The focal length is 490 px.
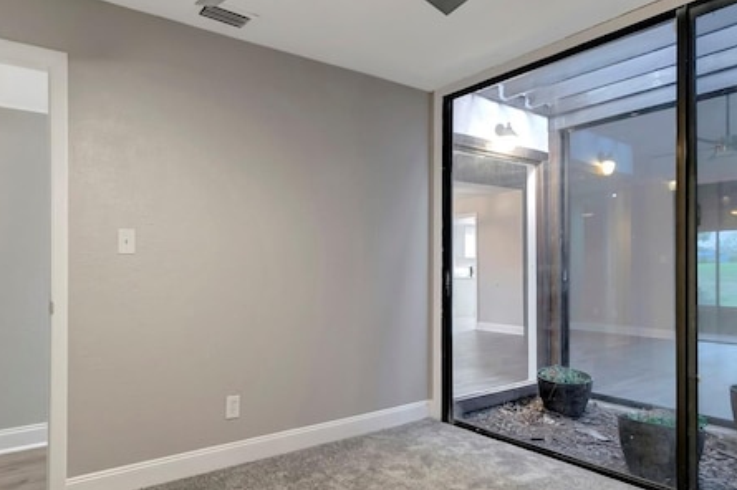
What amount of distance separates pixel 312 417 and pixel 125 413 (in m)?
1.18

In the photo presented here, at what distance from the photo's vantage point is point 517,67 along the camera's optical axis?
3422 millimetres

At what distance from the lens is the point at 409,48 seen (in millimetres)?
3162

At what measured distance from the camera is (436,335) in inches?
149

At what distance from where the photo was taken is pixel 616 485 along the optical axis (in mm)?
2657

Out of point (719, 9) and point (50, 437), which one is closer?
point (50, 437)

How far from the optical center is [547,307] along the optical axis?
153 inches

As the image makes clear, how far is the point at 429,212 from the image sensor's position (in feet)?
12.7

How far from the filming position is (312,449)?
9.82 ft

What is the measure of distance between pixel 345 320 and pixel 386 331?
392 mm

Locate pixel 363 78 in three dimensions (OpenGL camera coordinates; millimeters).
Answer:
(-50, 1149, -3513)

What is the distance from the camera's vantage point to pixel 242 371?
9.18 feet

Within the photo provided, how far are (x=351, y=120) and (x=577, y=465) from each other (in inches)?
103

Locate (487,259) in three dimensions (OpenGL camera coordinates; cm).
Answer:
(109, -15, -463)

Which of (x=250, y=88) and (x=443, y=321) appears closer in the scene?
(x=250, y=88)

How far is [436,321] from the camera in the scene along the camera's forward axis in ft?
12.4

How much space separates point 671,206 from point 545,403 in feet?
5.90

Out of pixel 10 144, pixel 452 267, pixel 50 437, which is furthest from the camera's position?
pixel 452 267

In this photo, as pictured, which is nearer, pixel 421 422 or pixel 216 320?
pixel 216 320

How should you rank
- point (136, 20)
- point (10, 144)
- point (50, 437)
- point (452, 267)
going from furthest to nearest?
point (452, 267) > point (10, 144) > point (136, 20) > point (50, 437)

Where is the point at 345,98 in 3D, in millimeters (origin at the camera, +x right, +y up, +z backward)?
(-172, 985, -3400)

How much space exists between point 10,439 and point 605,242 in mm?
4170

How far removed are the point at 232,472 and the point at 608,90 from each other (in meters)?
3.37
